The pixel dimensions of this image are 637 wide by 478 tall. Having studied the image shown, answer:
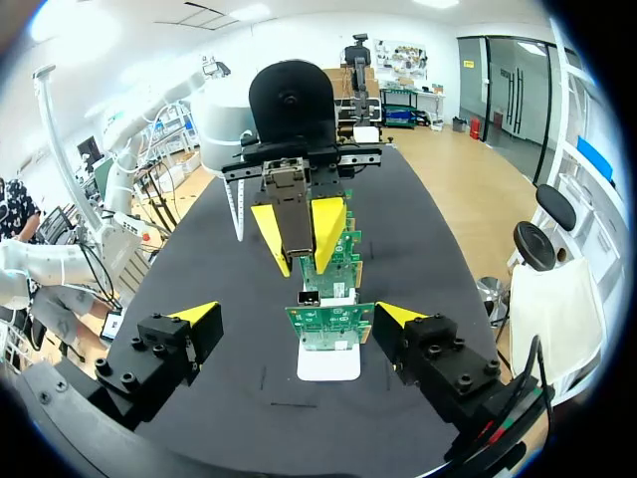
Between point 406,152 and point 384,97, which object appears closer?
point 406,152

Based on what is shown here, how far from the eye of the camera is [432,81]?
110.11 inches

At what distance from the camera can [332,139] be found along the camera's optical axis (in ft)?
0.547

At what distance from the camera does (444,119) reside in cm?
330.8

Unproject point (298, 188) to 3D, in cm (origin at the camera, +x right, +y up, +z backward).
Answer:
(-0.2, 1.5, -7.3)

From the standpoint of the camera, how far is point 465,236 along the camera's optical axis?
1.257 meters

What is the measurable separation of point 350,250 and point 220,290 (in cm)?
25.1

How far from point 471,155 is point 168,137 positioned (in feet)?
15.172

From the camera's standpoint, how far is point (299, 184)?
7.2 centimetres

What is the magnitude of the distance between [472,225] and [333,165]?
69.93 inches

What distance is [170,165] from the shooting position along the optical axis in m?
3.166

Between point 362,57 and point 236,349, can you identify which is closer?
point 236,349

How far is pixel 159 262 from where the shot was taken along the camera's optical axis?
418mm

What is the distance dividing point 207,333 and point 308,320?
9.3cm

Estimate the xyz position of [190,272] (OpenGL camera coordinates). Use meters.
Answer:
(-0.237, -0.083, -0.384)

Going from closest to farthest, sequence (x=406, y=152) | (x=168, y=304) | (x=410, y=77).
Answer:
(x=168, y=304) → (x=406, y=152) → (x=410, y=77)

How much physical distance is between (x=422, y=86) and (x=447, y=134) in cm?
117.0

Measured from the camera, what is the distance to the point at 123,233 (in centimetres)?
52.1

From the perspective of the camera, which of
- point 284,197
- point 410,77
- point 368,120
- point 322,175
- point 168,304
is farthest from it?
point 410,77

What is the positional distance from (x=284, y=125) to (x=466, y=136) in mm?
4399

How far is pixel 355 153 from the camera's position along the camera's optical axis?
163mm

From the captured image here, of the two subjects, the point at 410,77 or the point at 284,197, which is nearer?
the point at 284,197

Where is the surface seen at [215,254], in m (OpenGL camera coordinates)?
(-0.189, -0.047, -0.414)
